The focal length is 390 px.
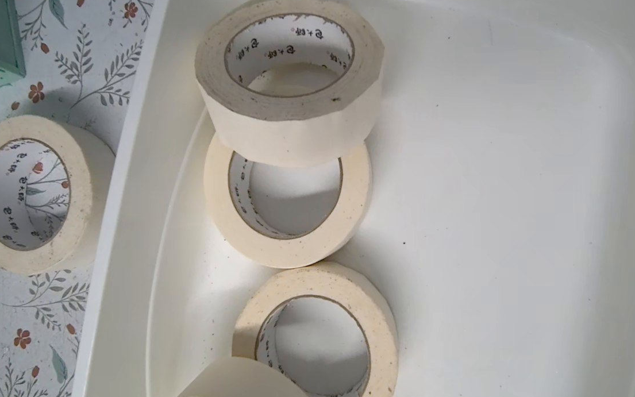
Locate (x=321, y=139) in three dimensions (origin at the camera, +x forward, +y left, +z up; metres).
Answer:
(0.237, -0.004, 0.032)

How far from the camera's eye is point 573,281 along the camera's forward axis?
0.851 ft

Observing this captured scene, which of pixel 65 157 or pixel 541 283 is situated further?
pixel 65 157

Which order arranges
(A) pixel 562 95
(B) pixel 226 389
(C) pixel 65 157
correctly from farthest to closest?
(C) pixel 65 157
(A) pixel 562 95
(B) pixel 226 389

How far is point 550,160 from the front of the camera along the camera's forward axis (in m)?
0.269

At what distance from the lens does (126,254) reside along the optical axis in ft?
0.870

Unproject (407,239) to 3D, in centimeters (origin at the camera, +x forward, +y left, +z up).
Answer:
(28.9, -7.0, -3.0)

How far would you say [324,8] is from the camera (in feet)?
0.906

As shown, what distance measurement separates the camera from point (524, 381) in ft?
0.862

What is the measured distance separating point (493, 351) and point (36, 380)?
0.386 meters

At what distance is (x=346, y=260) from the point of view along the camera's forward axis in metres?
0.300

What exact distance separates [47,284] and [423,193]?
332mm

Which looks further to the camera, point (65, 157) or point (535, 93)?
point (65, 157)

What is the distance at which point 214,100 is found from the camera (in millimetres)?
239

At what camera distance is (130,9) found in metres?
0.360

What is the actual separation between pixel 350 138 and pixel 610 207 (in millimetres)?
194

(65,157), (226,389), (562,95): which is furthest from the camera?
(65,157)

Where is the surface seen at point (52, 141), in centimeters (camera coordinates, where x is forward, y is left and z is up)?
(32.8, 20.4, 4.0)

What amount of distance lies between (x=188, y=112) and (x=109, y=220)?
85 mm

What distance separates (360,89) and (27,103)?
0.317 metres

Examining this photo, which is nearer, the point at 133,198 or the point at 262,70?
the point at 133,198

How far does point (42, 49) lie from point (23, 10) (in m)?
0.039

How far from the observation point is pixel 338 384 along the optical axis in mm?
296
